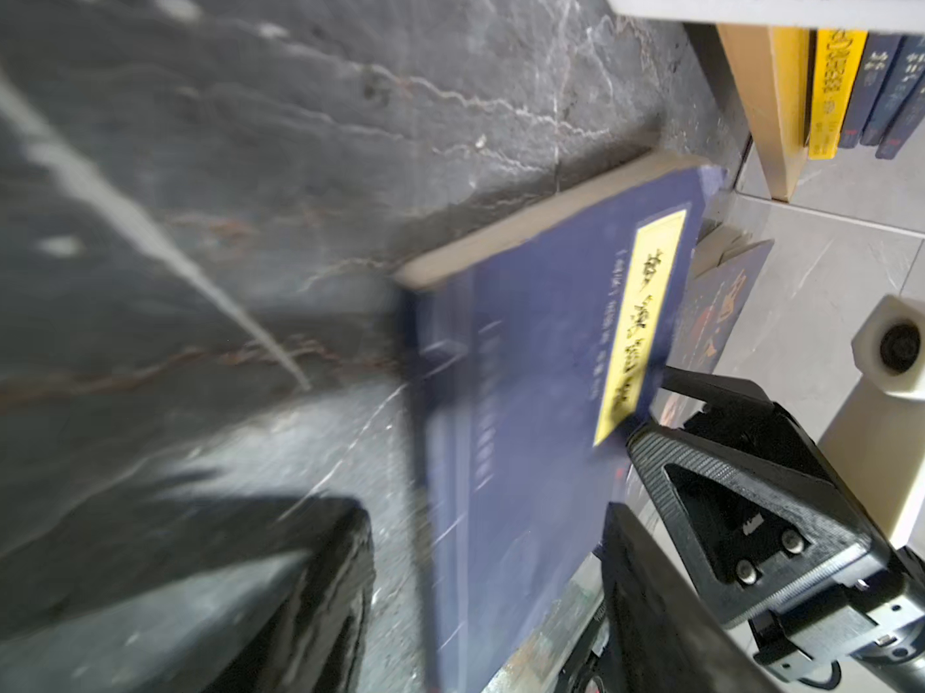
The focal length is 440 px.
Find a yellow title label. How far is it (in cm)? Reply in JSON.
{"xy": [656, 242], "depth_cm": 14.6}
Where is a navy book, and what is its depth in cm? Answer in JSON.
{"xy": [543, 307], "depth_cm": 10.8}
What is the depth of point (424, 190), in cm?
8.0
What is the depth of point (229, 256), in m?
0.056
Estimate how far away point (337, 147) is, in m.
0.064
